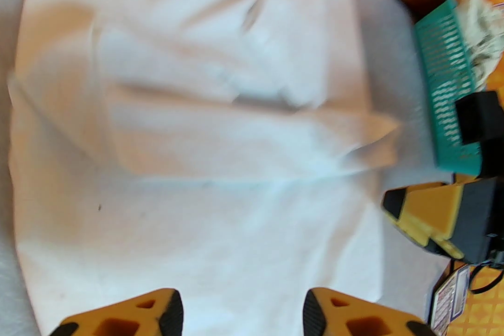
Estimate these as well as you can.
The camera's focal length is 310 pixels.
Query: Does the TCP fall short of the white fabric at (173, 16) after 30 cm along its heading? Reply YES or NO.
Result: NO
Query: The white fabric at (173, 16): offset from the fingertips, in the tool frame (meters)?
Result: left: 0.028 m; up: 0.069 m; forward: 0.139 m
